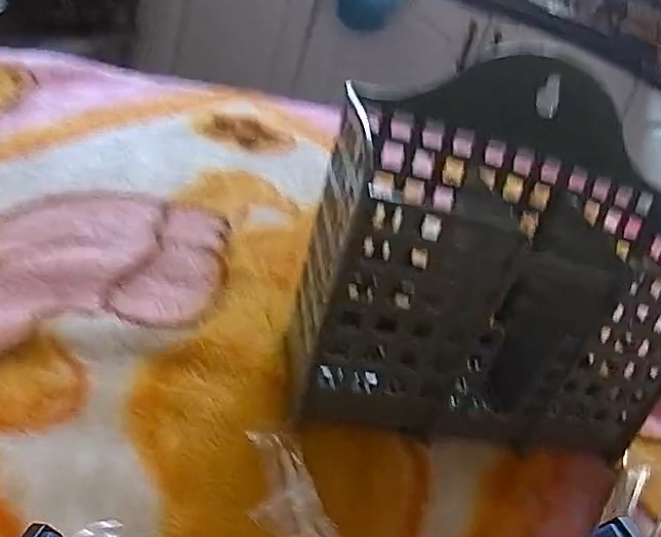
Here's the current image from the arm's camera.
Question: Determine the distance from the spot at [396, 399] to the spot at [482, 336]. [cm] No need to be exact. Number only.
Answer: 4

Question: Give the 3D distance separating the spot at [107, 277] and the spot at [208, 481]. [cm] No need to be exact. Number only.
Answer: 13

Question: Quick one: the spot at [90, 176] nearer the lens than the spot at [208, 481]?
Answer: Nope

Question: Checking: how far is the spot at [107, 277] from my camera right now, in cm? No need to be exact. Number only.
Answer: 31

